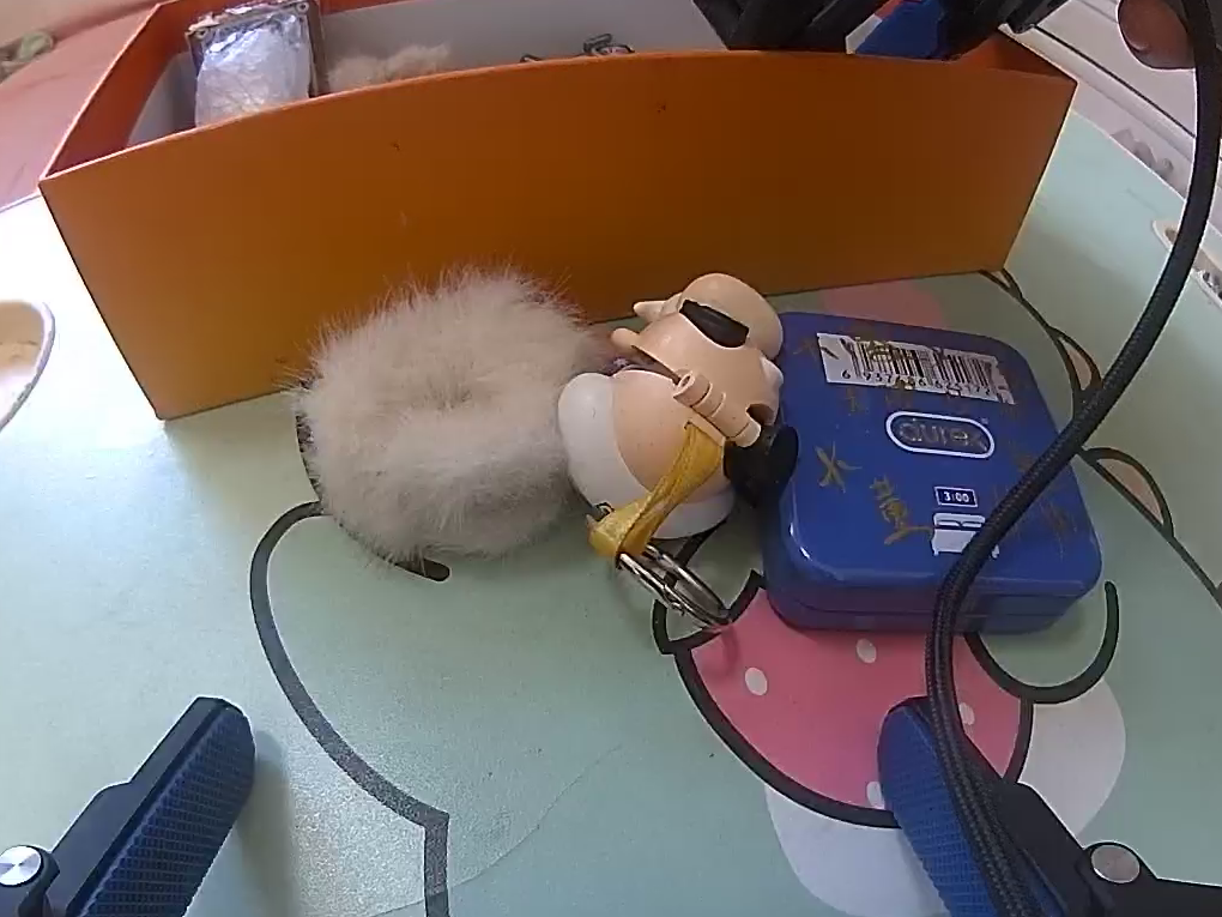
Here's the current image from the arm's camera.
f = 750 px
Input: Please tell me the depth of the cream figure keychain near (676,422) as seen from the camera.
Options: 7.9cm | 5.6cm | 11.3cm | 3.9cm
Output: 11.3cm
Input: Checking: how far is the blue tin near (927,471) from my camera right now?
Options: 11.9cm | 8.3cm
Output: 11.9cm
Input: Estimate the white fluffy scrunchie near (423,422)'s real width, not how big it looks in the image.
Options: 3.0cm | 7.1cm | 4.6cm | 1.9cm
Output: 4.6cm
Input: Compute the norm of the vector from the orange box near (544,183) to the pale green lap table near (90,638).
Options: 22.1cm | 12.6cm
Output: 12.6cm
